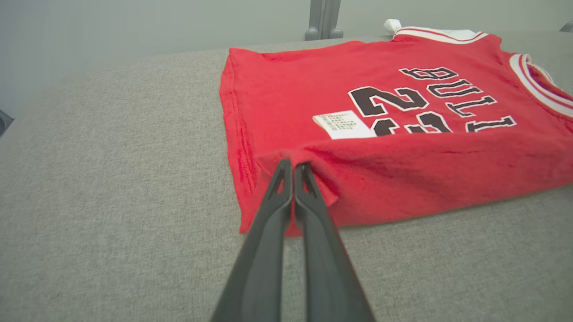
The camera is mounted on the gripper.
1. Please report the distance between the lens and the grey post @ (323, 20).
About 23.4 inches.
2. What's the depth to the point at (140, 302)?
The depth is 5.6 inches.
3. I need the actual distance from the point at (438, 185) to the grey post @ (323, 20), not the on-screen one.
About 23.1 inches apart.
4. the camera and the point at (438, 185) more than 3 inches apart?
Yep.
